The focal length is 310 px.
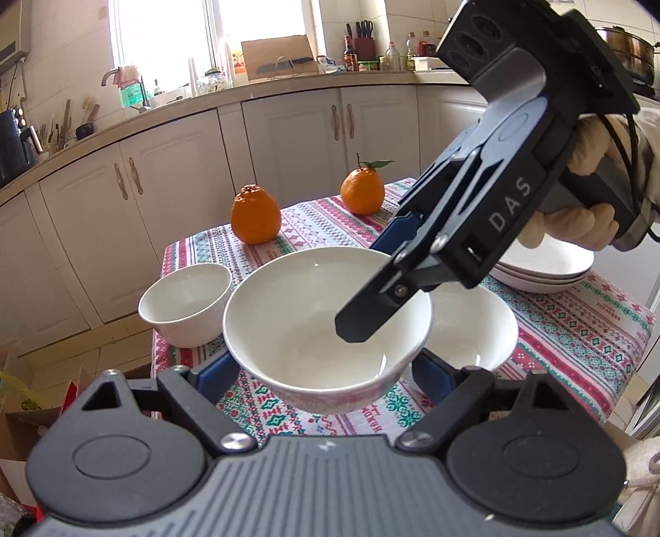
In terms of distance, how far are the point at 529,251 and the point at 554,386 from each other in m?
0.38

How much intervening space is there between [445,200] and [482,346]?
18.2cm

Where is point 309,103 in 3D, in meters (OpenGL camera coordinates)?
(-0.065, 0.651, -1.015)

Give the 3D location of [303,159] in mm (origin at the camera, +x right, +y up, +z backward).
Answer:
(-90, 456, -1125)

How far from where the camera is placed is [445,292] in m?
0.27

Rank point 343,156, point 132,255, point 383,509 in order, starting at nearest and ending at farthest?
point 383,509
point 132,255
point 343,156

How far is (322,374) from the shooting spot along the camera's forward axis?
0.555 feet

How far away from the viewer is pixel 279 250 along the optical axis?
1.496 feet

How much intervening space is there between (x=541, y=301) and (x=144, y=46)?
6.059ft

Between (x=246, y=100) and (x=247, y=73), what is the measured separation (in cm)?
48.2

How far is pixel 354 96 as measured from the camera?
1.06 m

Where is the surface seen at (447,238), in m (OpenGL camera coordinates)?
(0.037, 0.012, -0.089)

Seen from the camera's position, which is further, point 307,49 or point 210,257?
point 307,49

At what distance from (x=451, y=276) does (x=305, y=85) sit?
3.605 feet

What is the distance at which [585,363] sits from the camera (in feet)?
0.69

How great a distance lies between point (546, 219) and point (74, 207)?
1274 millimetres

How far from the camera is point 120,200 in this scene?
0.90m

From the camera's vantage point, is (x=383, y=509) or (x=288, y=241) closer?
(x=383, y=509)

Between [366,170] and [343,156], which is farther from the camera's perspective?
[343,156]

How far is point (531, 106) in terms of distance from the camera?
89mm

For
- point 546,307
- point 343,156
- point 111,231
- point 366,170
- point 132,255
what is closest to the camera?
point 546,307

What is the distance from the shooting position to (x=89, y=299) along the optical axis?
1.01 metres

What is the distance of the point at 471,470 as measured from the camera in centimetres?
4.6
